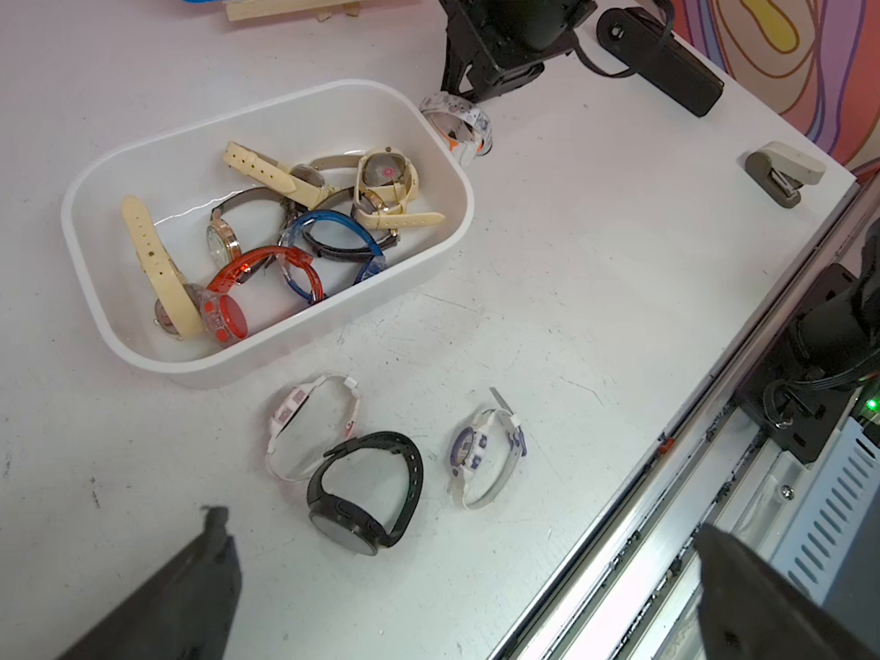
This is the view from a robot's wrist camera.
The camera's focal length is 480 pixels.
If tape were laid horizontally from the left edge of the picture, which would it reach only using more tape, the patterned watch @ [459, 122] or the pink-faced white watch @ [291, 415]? the patterned watch
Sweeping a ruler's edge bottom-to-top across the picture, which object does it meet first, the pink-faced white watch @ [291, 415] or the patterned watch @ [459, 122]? the pink-faced white watch
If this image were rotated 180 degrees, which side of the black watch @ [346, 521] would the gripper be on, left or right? left
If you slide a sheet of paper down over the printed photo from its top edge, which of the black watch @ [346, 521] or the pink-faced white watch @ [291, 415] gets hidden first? the pink-faced white watch
